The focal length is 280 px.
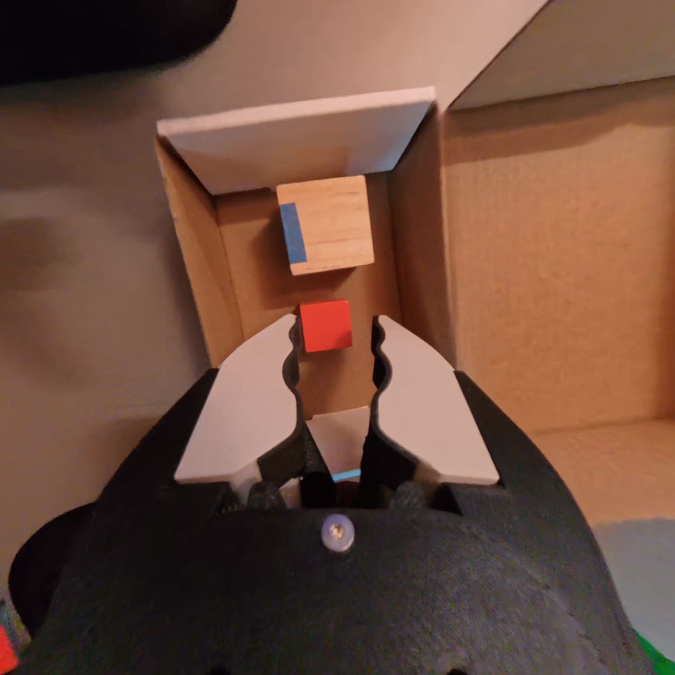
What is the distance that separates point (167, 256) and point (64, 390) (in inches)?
3.94

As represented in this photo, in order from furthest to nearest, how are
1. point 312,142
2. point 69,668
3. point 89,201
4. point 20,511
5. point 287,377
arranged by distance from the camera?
point 20,511
point 89,201
point 312,142
point 287,377
point 69,668

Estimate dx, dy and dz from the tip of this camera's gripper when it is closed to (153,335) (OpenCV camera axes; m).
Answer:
(-0.108, 0.007, 0.021)

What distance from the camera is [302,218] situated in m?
0.124

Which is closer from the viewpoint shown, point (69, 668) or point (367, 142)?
point (69, 668)

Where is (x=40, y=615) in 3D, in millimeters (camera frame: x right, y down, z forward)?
(-176, 165, 168)

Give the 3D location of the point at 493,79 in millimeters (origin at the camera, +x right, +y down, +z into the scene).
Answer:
(53, -88, 96)

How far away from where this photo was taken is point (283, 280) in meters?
0.166

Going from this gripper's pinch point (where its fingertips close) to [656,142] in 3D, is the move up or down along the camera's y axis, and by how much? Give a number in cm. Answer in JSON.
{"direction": "up", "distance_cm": 6.8}

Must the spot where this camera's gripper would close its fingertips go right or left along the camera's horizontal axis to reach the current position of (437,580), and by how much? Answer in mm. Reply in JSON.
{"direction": "right", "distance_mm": 16}

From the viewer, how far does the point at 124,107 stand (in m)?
0.142

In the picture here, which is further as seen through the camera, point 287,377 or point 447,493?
point 287,377

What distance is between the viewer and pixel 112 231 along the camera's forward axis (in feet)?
0.501

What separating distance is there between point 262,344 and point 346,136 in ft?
0.310

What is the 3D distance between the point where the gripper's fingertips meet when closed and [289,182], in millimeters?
78

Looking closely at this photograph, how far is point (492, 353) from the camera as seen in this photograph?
5.20 inches

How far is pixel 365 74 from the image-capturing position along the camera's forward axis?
0.152 m

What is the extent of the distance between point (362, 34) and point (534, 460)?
0.206 meters

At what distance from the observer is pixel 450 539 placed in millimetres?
49

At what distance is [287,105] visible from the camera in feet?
0.337

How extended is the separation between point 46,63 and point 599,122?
0.239 metres

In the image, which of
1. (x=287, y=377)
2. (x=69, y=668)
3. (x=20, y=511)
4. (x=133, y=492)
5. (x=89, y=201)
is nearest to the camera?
(x=69, y=668)

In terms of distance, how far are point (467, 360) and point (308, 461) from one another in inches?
3.54

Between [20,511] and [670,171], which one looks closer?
[670,171]

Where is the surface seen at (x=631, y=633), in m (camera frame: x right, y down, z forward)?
(0.044, 0.045, 0.043)

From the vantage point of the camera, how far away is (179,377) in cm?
17.2

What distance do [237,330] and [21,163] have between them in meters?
0.133
